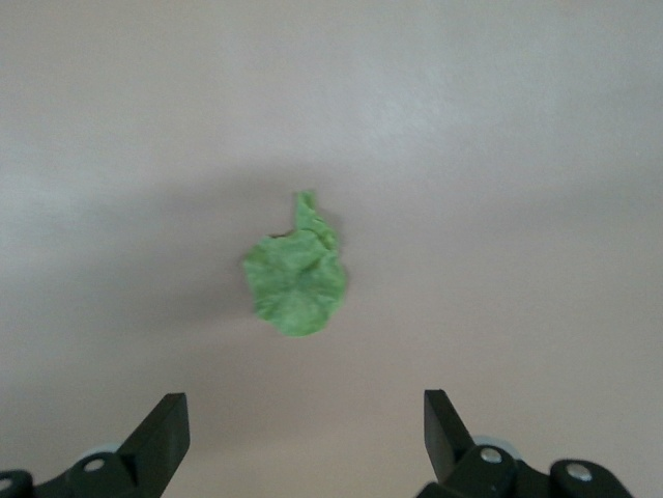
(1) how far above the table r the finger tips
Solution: The drop is 25.7 centimeters.
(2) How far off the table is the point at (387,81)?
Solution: Its height is 0.0 centimeters.
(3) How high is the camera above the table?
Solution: The camera is at 40.4 centimeters.
